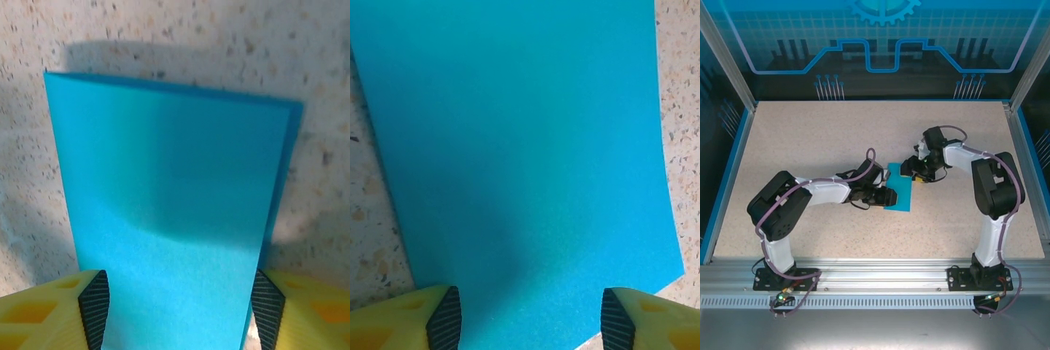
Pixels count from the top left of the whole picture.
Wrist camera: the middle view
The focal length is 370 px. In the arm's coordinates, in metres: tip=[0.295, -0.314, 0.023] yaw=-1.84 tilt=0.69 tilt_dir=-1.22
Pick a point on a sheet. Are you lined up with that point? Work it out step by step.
Sheet: pixel (507, 122)
Spot straight below the gripper: (506, 286)
Offset right in the picture ≈ 0.001 m
Offset up in the picture ≈ 0.046 m
Picture right, in the arm's axes = (cos(yaw), sin(yaw)) = (cos(-1.84), sin(-1.84)) = (-0.266, -0.964)
Picture up, in the arm's axes = (-sin(yaw), cos(yaw)) = (0.964, -0.266)
Move = offset right × picture right + offset up × picture up = 0.001 × (-0.266, -0.964) + 0.046 × (0.964, -0.266) = (0.044, -0.013) m
Goal = tip + move = (0.295, -0.314) + (0.044, -0.013) = (0.339, -0.327) m
Distance to move = √(0.044² + (-0.013)²) = 0.046 m
Lined up (within 0.02 m)? 0.046 ≥ 0.02, so no
